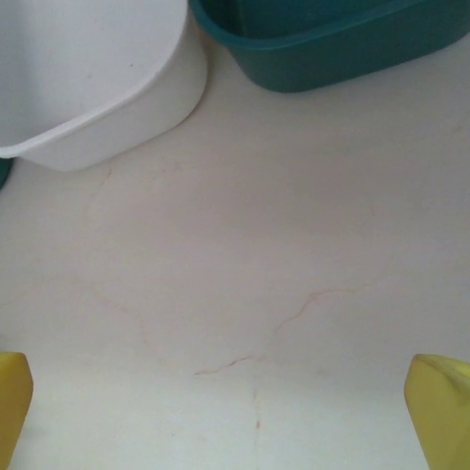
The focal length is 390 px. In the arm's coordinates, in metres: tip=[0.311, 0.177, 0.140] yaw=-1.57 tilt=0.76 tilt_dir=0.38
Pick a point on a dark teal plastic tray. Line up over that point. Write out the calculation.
Dark teal plastic tray: pixel (290, 44)
Going straight down, the gripper lands at: (294, 347)
Error right in the image ≈ 0.013 m
Error up in the image ≈ 0.137 m
Image right, in the arm's axes = (cos(yaw), sin(yaw)) = (cos(-1.57), sin(-1.57)) = (0.001, -1.000)
Image up, in the arm's axes = (-sin(yaw), cos(yaw)) = (1.000, 0.001)
Move = error right × image right + error up × image up = 0.013 × (0.001, -1.000) + 0.137 × (1.000, 0.001) = (0.137, -0.013) m
Goal = tip + move = (0.311, 0.177) + (0.137, -0.013) = (0.448, 0.164) m
Distance to move = √(0.137² + (-0.013)²) = 0.138 m
Lined up to begin with (within 0.02 m)? 0.138 ≥ 0.02, so no
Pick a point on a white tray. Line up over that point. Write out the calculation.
White tray: pixel (68, 83)
Going straight down, the gripper lands at: (294, 347)
Error right in the image ≈ -0.167 m
Error up in the image ≈ 0.195 m
Image right, in the arm's axes = (cos(yaw), sin(yaw)) = (cos(-1.57), sin(-1.57)) = (0.001, -1.000)
Image up, in the arm's axes = (-sin(yaw), cos(yaw)) = (1.000, 0.001)
Move = error right × image right + error up × image up = -0.167 × (0.001, -1.000) + 0.195 × (1.000, 0.001) = (0.195, 0.167) m
Goal = tip + move = (0.311, 0.177) + (0.195, 0.167) = (0.506, 0.344) m
Distance to move = √(0.195² + 0.167²) = 0.257 m
Lined up to begin with (within 0.02 m)? 0.257 ≥ 0.02, so no
